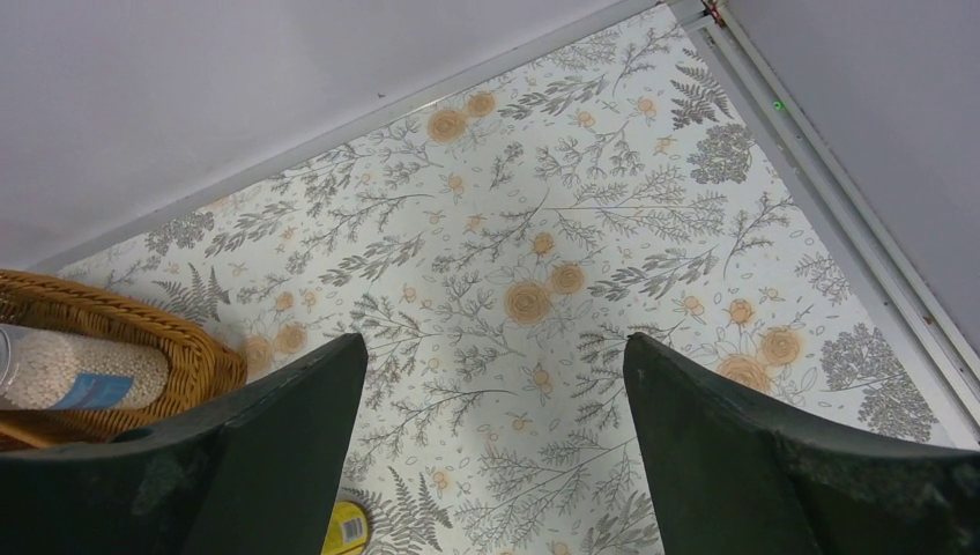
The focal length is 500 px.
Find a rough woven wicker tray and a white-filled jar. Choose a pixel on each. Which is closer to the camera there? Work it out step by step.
Rough woven wicker tray: at (195, 352), depth ~ 41.0 cm
White-filled jar: at (66, 370), depth ~ 37.2 cm
Depths: 37.2 < 41.0
Closer: white-filled jar
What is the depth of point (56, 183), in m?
0.475
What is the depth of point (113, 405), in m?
0.425
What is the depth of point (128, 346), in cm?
44.0
